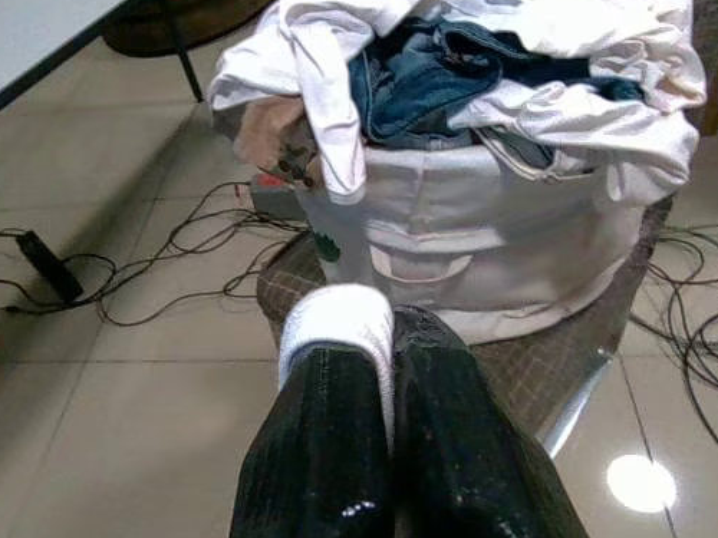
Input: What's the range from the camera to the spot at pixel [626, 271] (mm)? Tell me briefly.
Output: Measured from the camera, the spot at pixel [626, 271] is 709 millimeters away.
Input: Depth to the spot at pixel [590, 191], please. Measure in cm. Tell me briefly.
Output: The depth of the spot at pixel [590, 191] is 47 centimeters.
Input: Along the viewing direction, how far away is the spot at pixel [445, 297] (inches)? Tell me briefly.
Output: In camera coordinates, the spot at pixel [445, 297] has a depth of 24 inches.
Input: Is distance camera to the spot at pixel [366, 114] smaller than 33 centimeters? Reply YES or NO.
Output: NO
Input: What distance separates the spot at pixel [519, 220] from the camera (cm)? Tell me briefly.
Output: The estimated depth of the spot at pixel [519, 220] from the camera is 53 centimeters.
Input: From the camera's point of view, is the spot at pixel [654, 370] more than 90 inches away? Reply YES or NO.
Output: NO
